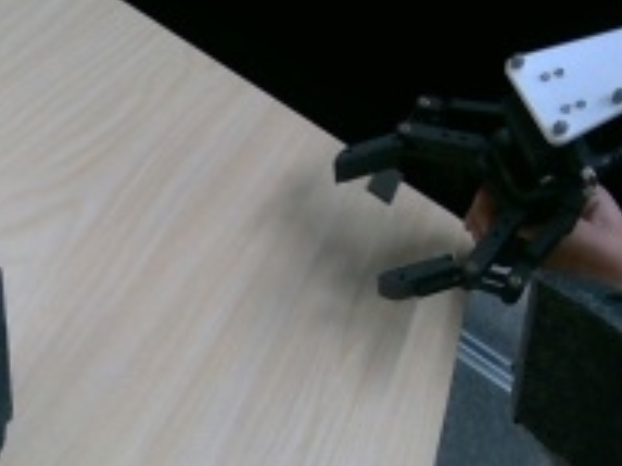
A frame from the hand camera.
Given the surface at <574, 373> and the surface at <428, 304>, return the one farther from the camera.
My answer is the surface at <428, 304>.
Estimate depth: the surface at <548, 291>.
97 millimeters, roughly.
Of the surface at <131, 171> and the surface at <226, 448>, which is a longer way from the camera?
The surface at <131, 171> is deeper.
In this picture, how far from the camera is the surface at <105, 454>?
286 millimeters from the camera.
